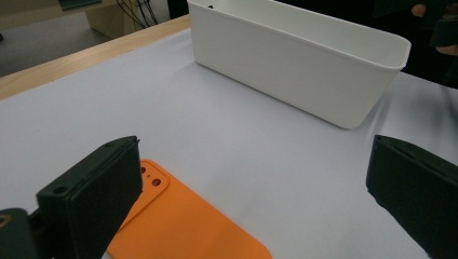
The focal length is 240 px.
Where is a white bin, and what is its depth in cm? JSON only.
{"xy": [323, 62], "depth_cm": 25.3}
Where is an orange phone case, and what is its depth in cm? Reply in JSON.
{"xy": [174, 228], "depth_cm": 18.3}
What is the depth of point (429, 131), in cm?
30.3
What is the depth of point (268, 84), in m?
0.316
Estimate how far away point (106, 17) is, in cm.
158.3
